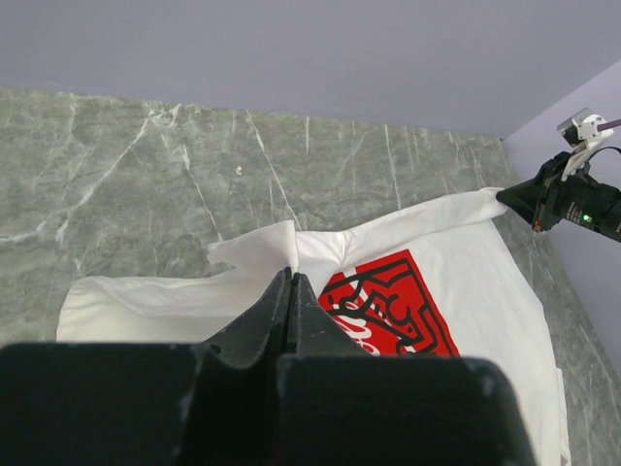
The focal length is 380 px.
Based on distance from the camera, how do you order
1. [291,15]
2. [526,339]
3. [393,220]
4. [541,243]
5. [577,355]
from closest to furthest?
[291,15]
[393,220]
[526,339]
[577,355]
[541,243]

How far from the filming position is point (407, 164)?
600 mm

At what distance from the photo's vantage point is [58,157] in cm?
35.0

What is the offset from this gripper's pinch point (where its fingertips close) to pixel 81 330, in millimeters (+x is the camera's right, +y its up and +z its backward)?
(-178, -59, -154)

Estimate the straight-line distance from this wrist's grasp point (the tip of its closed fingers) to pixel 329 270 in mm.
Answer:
269

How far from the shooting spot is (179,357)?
1.32 inches

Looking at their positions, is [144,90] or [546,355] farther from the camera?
[546,355]

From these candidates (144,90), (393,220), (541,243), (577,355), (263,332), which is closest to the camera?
(263,332)

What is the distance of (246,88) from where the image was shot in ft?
1.503

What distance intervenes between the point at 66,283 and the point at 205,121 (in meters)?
0.234

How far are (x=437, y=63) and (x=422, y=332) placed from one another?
36.2cm

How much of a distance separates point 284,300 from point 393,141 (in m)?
0.542

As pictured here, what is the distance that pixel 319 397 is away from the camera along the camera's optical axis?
1.23 inches

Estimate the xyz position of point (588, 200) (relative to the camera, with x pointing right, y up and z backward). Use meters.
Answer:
(0.352, 0.044, -0.473)

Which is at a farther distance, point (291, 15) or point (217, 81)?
point (217, 81)

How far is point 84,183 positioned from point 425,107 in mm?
501

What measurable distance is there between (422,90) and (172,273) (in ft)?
1.459

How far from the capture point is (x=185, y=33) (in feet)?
1.206

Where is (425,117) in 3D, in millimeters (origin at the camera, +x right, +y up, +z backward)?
(198, 200, -644)

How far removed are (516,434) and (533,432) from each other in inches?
23.31

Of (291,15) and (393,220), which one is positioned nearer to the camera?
(291,15)

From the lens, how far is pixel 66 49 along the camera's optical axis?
0.346m

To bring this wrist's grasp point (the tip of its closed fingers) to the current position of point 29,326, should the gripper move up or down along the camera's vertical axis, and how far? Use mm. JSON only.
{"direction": "down", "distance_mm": 53}

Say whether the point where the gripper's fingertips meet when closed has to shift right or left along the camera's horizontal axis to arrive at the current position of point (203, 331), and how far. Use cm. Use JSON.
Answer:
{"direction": "left", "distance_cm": 8.4}

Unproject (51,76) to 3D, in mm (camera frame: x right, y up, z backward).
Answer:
(-249, 154, -363)

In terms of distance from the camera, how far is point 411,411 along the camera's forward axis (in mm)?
31

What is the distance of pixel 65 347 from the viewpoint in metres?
0.034
